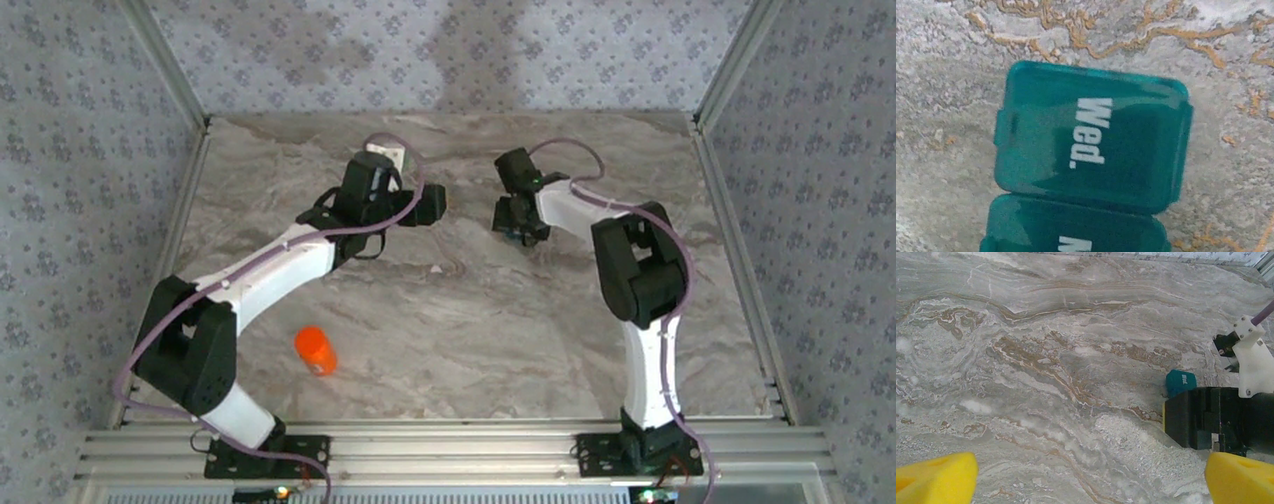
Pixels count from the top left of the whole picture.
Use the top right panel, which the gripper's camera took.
[request] What's the actual width across the containers located at (1091, 141)?
[reply] About 2.7 centimeters.
[request] From end to end, how long is the containers located at (1091, 141)?
[reply] About 4.0 centimeters.
